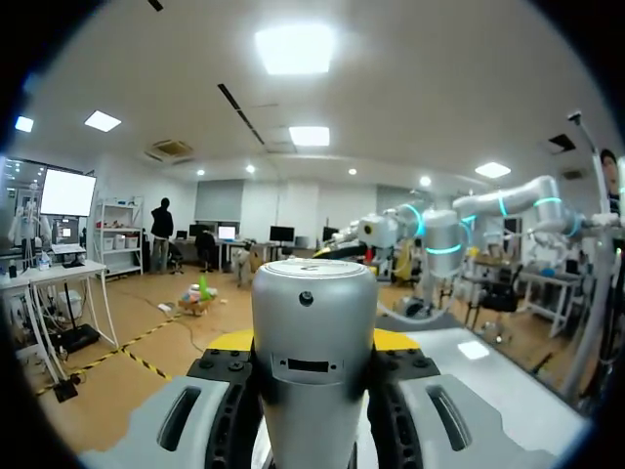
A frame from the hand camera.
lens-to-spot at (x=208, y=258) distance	4.67m
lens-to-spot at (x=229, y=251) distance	5.11m
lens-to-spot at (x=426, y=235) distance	0.50m
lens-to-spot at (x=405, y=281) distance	4.61m
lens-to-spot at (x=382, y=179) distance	4.70m
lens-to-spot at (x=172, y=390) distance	0.05m
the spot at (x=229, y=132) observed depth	2.77m
